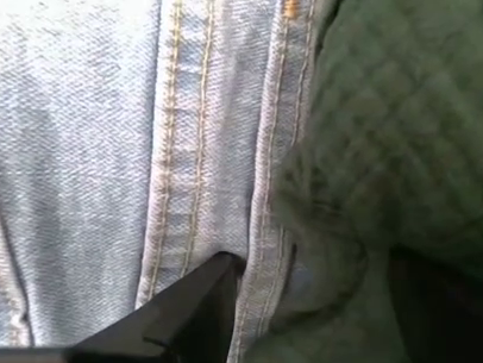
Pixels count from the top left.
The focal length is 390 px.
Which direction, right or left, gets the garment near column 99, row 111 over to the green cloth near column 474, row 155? Right.
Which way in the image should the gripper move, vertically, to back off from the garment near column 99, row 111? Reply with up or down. Down.
